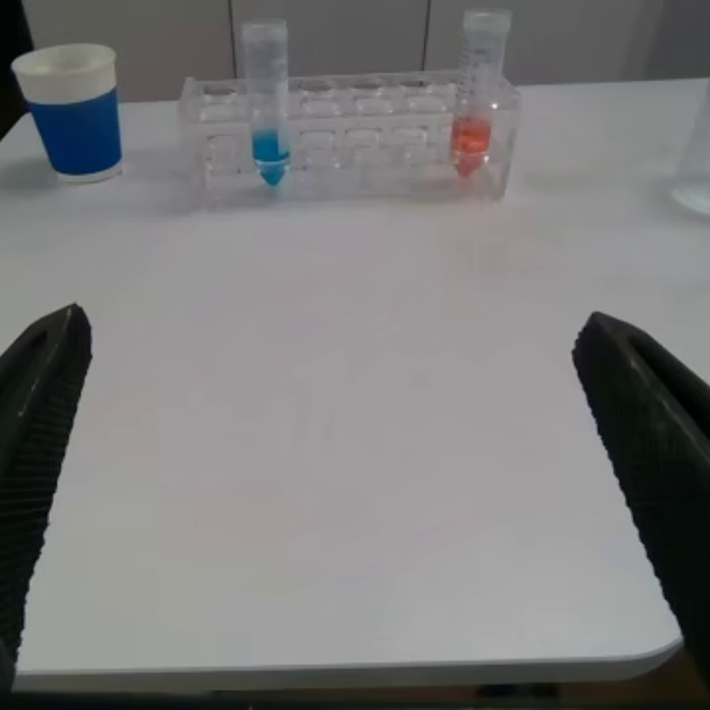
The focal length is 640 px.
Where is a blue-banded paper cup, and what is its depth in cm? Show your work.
Pixel: (68, 77)
Endpoints: (63, 46), (71, 180)
Span in pixels = √((71 − 63)² + (180 − 46)²) = 134 px
Real span ≈ 10.4 cm
Distance = focal length × real span / span in pixels = 640 × 10.4 / 134 = 49.7 cm
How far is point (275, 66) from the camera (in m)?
0.434
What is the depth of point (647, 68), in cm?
109.9
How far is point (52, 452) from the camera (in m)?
0.095
